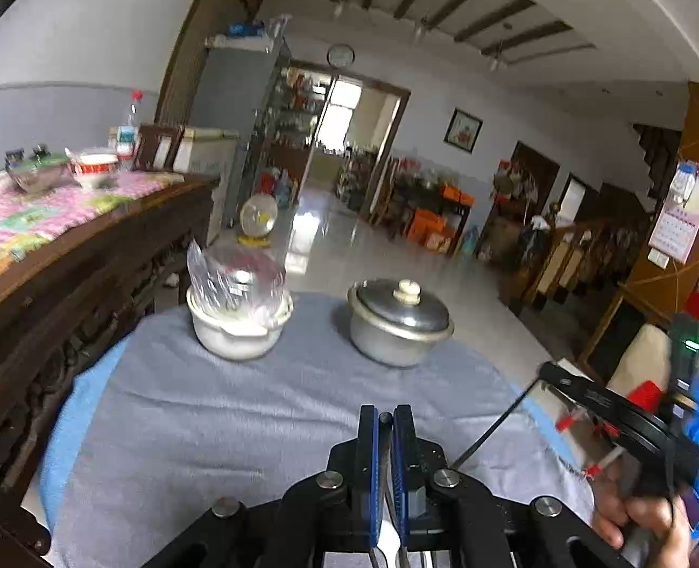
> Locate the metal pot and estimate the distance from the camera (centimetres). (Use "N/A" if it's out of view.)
(400, 321), 57.8 cm
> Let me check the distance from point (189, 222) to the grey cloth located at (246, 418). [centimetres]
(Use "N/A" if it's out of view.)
55.7
